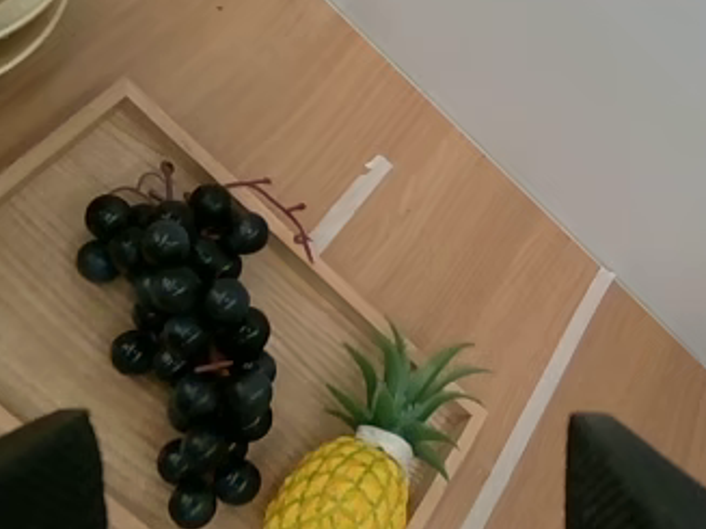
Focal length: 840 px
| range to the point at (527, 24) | 44.6 centimetres |
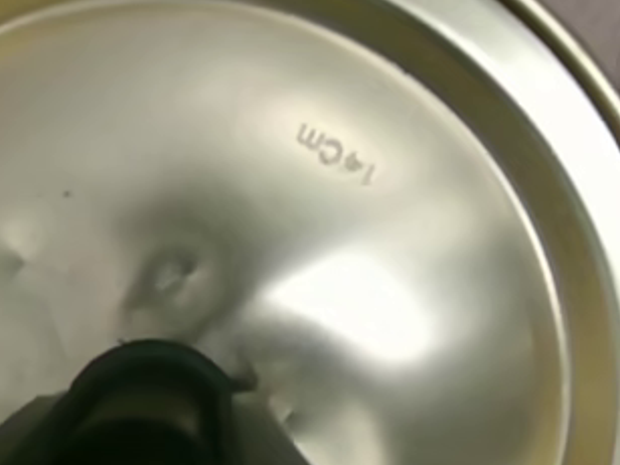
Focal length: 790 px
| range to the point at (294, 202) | 13.4 centimetres |
